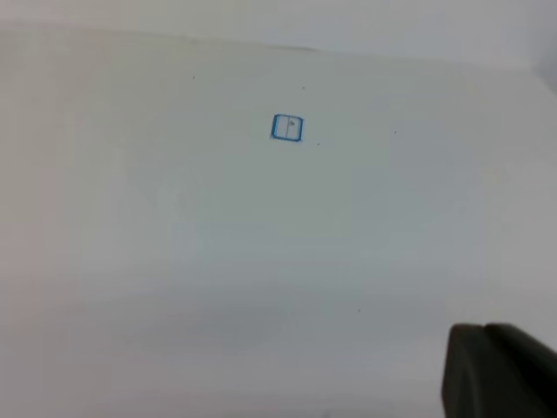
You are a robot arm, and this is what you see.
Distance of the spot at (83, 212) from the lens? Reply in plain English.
Close to 31.3 centimetres.
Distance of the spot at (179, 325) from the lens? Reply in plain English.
Close to 26.3 centimetres.
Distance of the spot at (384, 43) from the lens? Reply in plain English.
Close to 50.5 centimetres.
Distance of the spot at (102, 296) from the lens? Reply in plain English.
Close to 27.1 centimetres.
